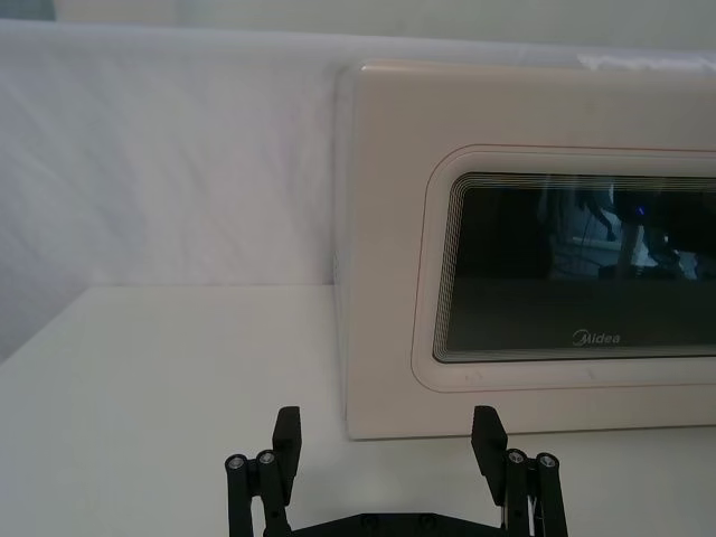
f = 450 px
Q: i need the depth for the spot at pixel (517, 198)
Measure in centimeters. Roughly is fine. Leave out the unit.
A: 25
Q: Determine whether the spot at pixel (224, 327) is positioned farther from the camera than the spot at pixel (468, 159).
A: yes
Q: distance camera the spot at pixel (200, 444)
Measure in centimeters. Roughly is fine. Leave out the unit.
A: 32
